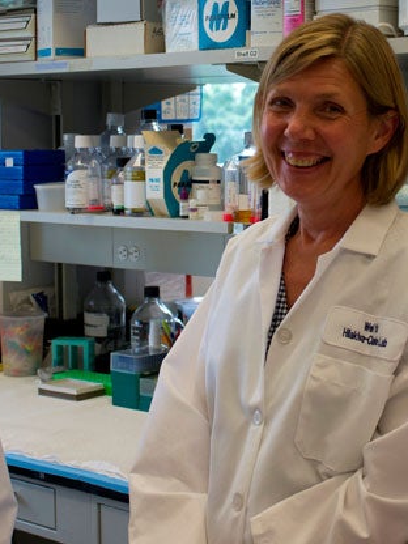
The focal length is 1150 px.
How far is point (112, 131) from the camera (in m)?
3.350
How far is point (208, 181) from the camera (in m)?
2.908
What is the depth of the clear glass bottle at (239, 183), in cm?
283.4
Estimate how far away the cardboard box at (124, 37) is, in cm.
300.8
